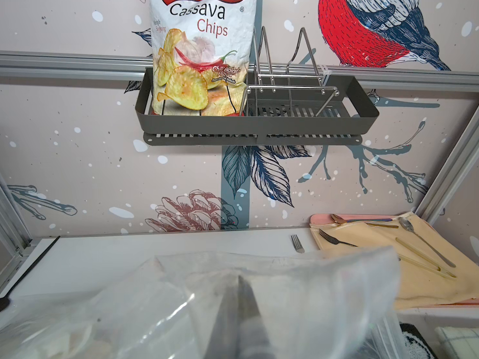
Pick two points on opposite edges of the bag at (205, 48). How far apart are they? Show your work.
Real size ≈ 14.9 cm
Edges: (152, 48), (250, 48)
Apparent size = 250 - 152 = 98 px
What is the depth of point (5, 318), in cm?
43.2
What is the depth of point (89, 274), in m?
0.511
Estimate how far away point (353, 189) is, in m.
0.673
